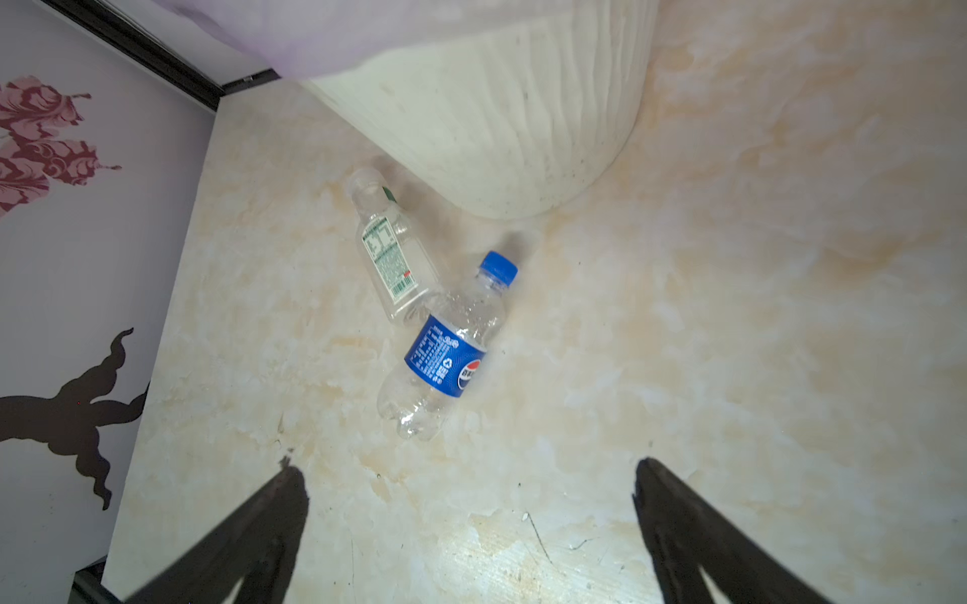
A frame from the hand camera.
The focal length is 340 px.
- the blue cap at (495, 262) distance (gripper tips): 8 inches
- fingers to the Pepsi bottle at (428, 380) forward along the gripper's pointing direction: 6 inches
- required lateral move for the Pepsi bottle at (428, 380): left
